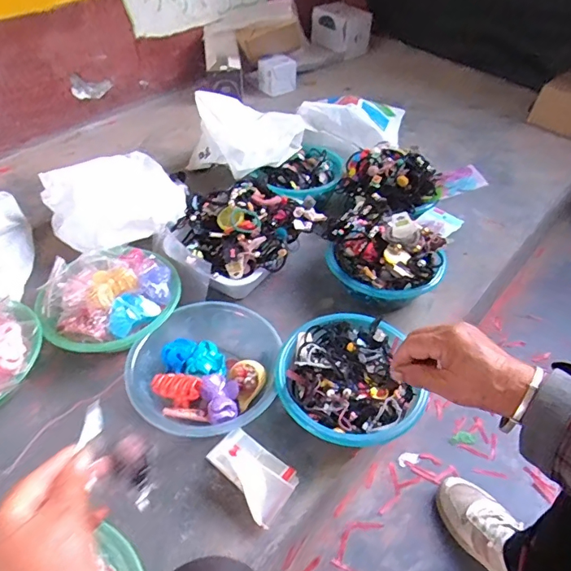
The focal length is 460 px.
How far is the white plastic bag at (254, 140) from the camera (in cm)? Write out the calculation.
Opposite edges: (195, 103), (307, 126)
Real span ~ 27.7 cm
Span in pixels = sqrt((307 - 195)**2 + (126 - 103)**2) = 114 px
Depth = focal length * real span / span in pixels = 460 * 27.7 / 114 = 111.8 cm
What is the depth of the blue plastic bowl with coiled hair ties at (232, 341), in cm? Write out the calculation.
Opposite edges: (124, 369), (274, 369)
Real span ~ 24.0 cm
Span in pixels = 274 - 124 = 150 px
Depth = focal length * real span / span in pixels = 460 * 24.0 / 150 = 73.6 cm
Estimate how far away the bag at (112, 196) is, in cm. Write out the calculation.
Opposite edges: (51, 224), (183, 188)
Real span ~ 29.1 cm
Span in pixels = sqrt((183 - 51)**2 + (224 - 188)**2) = 137 px
Depth = focal length * real span / span in pixels = 460 * 29.1 / 137 = 97.7 cm
